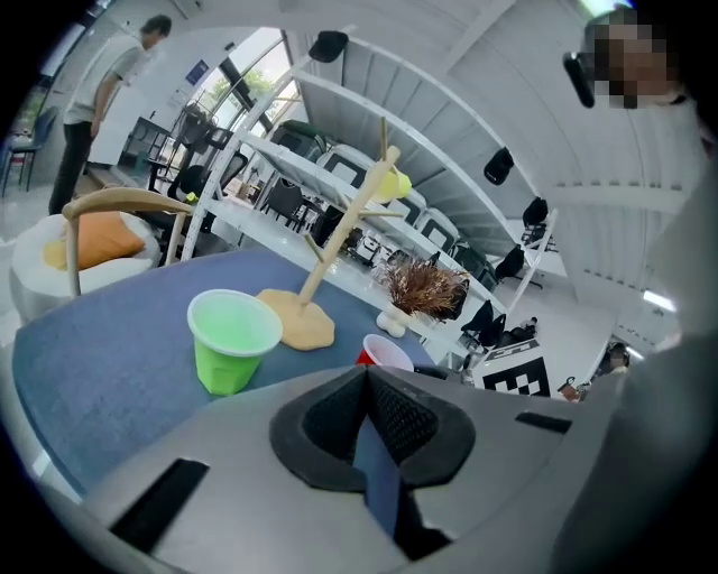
(1) closer to camera: the green cup near (x=230, y=335) or the spot at pixel (x=424, y=215)?
Solution: The green cup near (x=230, y=335), by the look of it.
(2) Give me the range from the camera to the spot at pixel (x=488, y=219).
Solution: Roughly 887 millimetres from the viewpoint.
(3) How far does the camera sit from the spot at pixel (x=420, y=187)?
Solution: The camera is 1104 millimetres from the spot at pixel (x=420, y=187).
(4) When you look at this photo, can you tell me which of the two, the spot at pixel (x=305, y=210) or the spot at pixel (x=226, y=333), is positioned farther away from the camera that took it?
Solution: The spot at pixel (x=305, y=210) is further.
